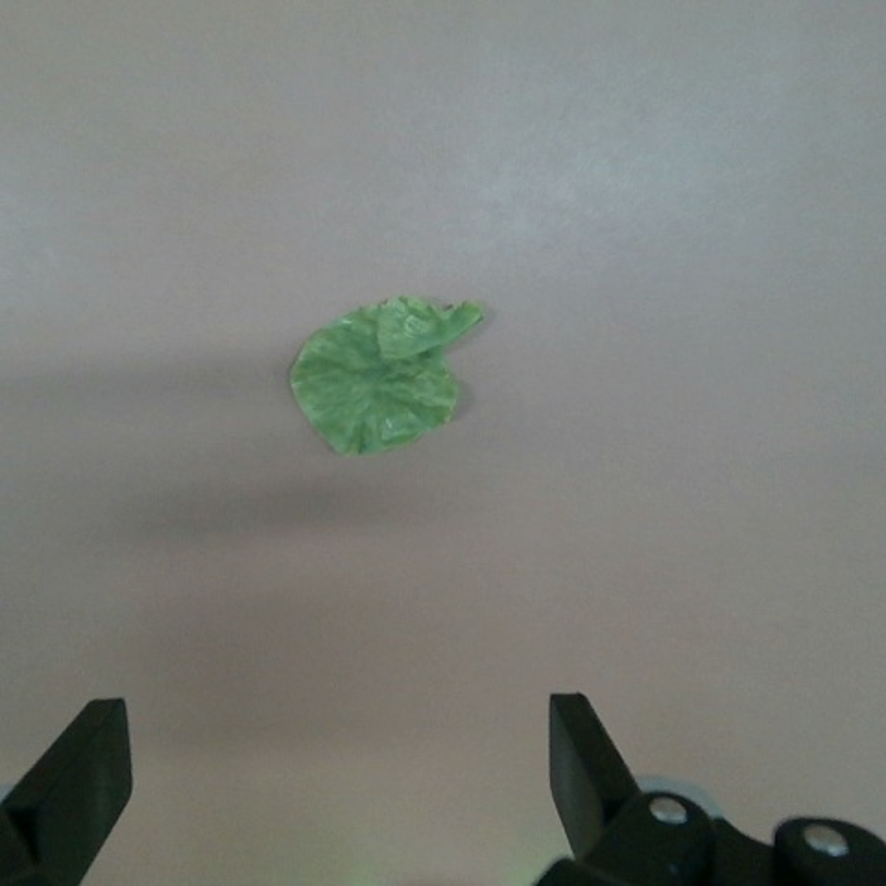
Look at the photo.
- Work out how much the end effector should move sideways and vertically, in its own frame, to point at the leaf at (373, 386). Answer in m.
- Right: 0.004 m / up: 0.061 m.
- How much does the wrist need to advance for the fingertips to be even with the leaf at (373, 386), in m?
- 0.359 m.
